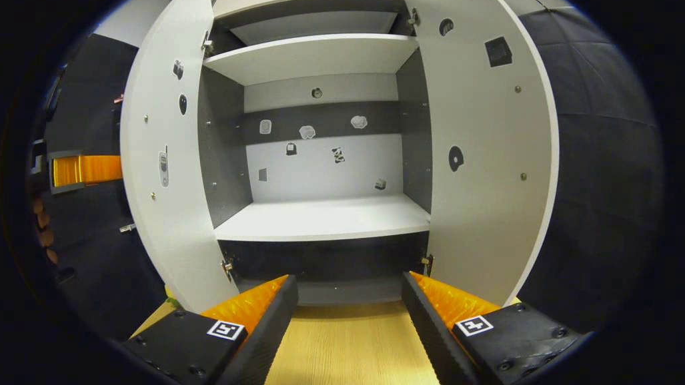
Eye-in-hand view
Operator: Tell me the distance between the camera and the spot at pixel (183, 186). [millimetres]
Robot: Around 327 mm.
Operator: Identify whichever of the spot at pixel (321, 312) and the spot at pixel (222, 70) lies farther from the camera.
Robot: The spot at pixel (321, 312) is more distant.
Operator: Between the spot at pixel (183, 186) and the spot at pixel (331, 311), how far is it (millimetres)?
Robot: Just about 517 mm.
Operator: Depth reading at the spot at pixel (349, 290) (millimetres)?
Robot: The camera is 498 mm from the spot at pixel (349, 290).
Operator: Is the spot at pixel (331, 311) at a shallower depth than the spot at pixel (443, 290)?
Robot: No.
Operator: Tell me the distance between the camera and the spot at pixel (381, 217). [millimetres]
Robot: 475 mm, roughly.
